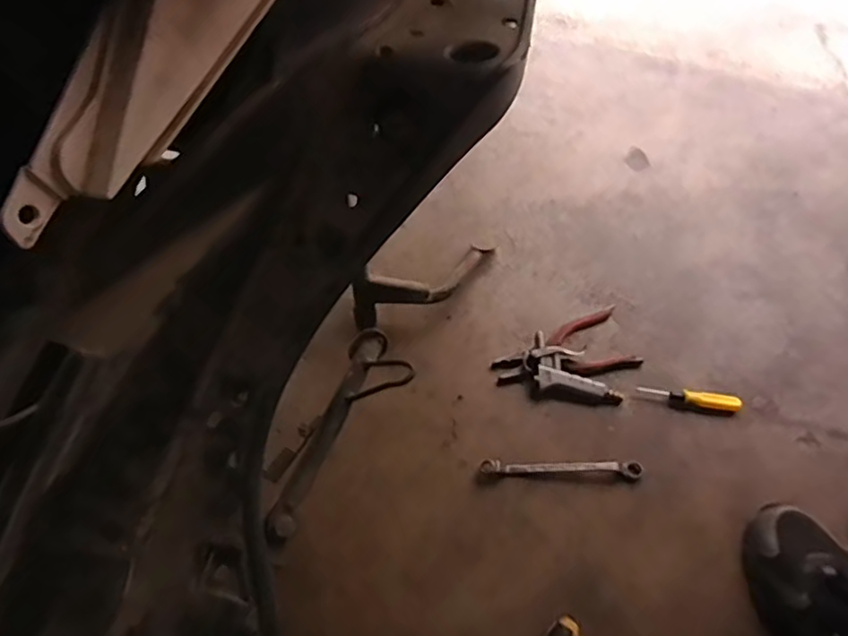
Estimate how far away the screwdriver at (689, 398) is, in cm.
75.0
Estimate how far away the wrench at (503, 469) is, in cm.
70.8
